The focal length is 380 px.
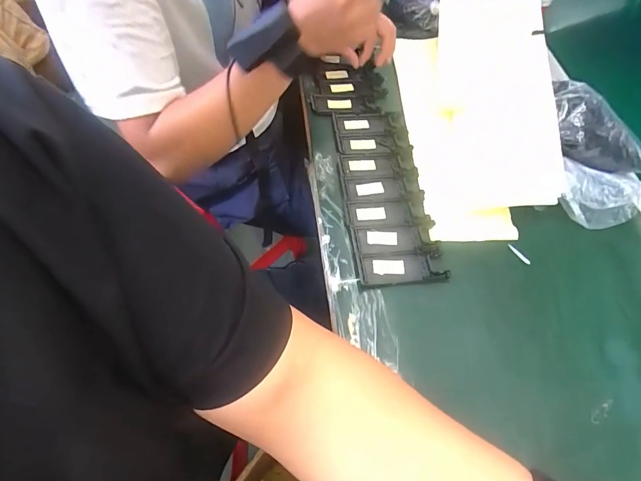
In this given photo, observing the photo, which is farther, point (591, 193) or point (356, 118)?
point (356, 118)

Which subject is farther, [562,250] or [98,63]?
[562,250]

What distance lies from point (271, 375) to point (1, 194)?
205 millimetres

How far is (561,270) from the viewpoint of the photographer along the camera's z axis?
44.0cm

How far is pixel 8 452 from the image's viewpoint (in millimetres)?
169

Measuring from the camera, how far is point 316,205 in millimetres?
476

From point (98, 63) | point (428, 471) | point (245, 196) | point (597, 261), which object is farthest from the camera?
point (245, 196)

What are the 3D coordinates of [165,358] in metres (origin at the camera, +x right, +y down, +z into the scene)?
(-0.103, 0.079, 0.251)

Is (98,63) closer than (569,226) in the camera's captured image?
Yes

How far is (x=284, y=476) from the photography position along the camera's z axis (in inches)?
34.66

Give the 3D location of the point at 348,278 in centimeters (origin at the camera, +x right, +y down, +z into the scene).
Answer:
(3.2, 4.3, 42.4)

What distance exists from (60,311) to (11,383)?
0.04 m

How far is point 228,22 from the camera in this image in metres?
0.55

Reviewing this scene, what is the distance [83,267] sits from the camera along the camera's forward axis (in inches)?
7.51

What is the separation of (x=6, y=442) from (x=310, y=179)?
1.319 feet

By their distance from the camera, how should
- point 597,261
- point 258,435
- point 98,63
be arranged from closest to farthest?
point 258,435 < point 98,63 < point 597,261

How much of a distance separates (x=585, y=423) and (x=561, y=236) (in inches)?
8.07

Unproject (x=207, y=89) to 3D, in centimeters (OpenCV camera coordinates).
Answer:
(-11.9, -15.9, 39.6)

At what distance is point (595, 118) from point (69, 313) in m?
0.58

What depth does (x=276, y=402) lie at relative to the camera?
29.0cm

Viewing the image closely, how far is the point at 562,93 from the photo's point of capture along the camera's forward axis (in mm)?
501

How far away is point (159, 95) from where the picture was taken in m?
0.41
